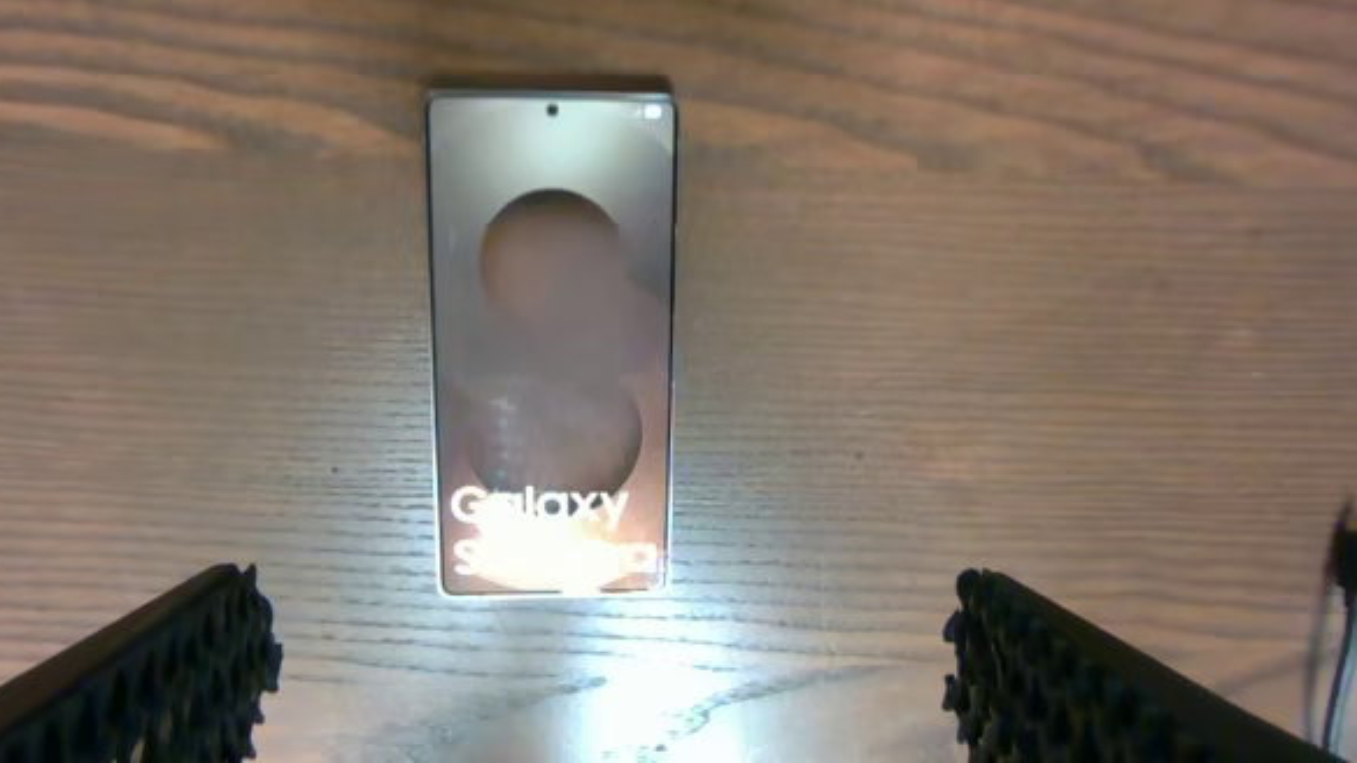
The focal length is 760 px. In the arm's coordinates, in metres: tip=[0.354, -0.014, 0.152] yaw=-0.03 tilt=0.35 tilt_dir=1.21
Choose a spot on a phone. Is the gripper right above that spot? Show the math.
Phone: pixel (550, 157)
Spot straight below the gripper: (567, 388)
Gap right in the image ≈ -0.006 m
Gap up in the image ≈ 0.072 m
Image right, in the arm's axes = (cos(yaw), sin(yaw)) = (cos(-0.03), sin(-0.03)) = (1.000, -0.030)
Image up, in the arm's axes = (-sin(yaw), cos(yaw)) = (0.030, 1.000)
Move = gap right * image right + gap up * image up = -0.006 * (1.000, -0.030) + 0.072 * (0.030, 1.000) = (-0.004, 0.072) m
New position = tip + move = (0.354, -0.014) + (-0.004, 0.072) = (0.350, 0.058) m
Length of the move = sqrt((-0.004)^2 + 0.072^2) = 0.072 m
Lined up (within 0.02 m)? 0.072 >= 0.02, so no
